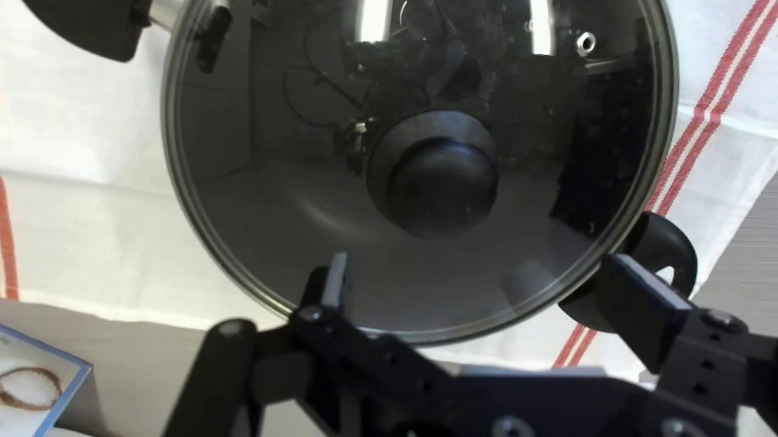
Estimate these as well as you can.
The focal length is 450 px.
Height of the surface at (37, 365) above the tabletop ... 1.6 cm.
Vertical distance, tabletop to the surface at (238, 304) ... 0.0 cm.
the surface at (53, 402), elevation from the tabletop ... 3.8 cm.
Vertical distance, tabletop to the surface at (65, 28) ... 9.8 cm.
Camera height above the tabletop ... 32.5 cm.
